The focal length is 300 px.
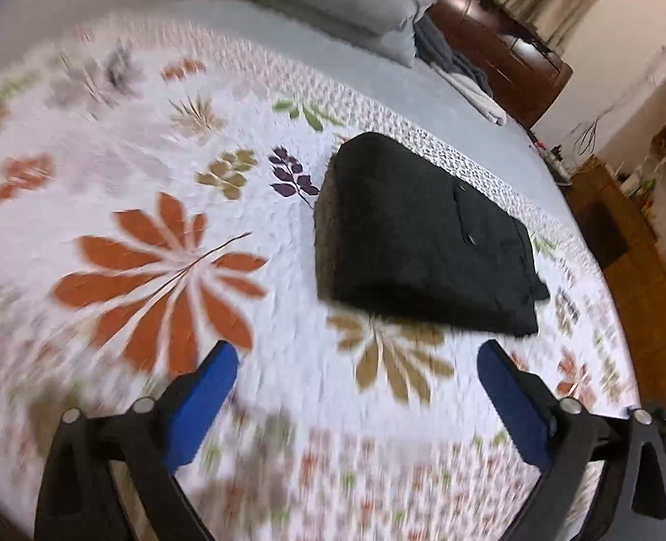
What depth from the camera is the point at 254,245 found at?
271mm

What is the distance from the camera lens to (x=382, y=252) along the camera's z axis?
0.845 feet

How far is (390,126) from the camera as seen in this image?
1.855 ft

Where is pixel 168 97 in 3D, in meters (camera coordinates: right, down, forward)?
(-0.233, -0.234, 0.319)

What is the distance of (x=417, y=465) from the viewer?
0.722ft

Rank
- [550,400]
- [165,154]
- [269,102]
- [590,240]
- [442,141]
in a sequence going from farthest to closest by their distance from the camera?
[590,240] > [442,141] > [269,102] > [165,154] > [550,400]

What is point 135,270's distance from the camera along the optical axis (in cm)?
20.2

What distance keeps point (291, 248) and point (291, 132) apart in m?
0.211

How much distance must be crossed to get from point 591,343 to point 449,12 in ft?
5.666

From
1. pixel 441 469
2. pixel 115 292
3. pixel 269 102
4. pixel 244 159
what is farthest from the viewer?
pixel 269 102

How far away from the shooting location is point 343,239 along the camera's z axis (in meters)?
0.277

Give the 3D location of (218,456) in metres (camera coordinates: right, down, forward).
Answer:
(-0.079, 0.125, 0.164)

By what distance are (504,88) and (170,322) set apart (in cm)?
198.7

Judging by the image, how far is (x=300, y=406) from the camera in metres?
0.212

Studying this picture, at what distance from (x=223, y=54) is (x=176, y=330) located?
1.702 ft

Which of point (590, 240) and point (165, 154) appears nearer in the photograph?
point (165, 154)

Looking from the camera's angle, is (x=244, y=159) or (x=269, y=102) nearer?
(x=244, y=159)

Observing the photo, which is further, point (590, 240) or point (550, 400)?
point (590, 240)

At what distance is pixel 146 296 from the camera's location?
19.8 centimetres

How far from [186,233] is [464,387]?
319 mm

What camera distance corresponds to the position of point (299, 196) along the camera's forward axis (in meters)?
0.337

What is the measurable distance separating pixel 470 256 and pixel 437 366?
0.424ft

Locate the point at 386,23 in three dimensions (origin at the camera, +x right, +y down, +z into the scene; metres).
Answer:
(0.148, -0.773, 0.694)
